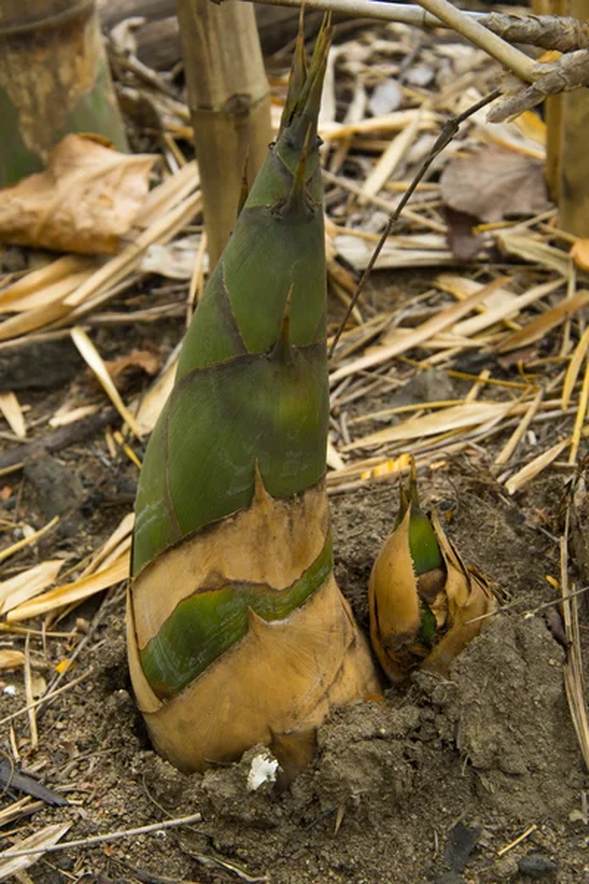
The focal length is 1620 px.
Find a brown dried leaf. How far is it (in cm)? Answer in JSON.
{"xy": [495, 184], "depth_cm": 124.8}
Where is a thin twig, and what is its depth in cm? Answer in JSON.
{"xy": [407, 196], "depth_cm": 69.7}
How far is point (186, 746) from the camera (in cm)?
73.8
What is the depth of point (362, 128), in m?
1.369
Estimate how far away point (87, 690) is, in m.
0.828
